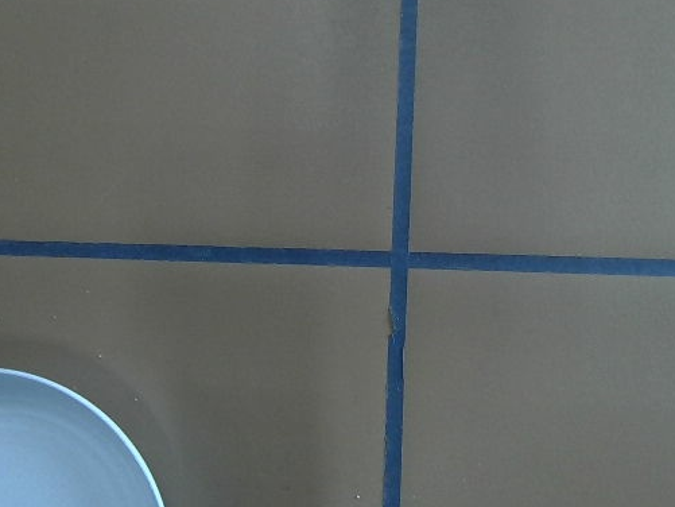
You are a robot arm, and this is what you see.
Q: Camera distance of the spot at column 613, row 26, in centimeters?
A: 38.0 centimeters
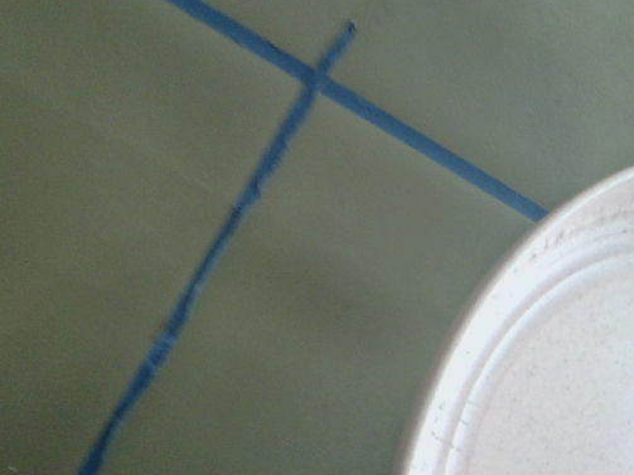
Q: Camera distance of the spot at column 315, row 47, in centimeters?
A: 30.6 centimeters
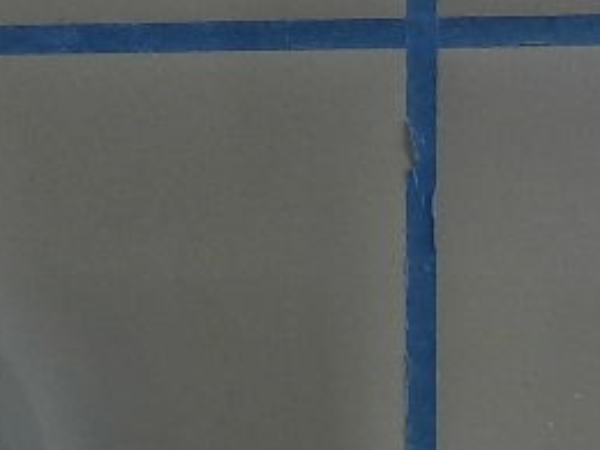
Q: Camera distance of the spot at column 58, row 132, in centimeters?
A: 36.7 centimeters
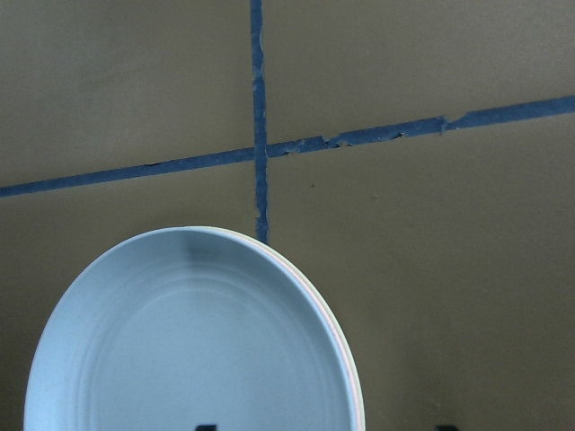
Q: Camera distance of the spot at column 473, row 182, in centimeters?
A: 25.1 centimeters
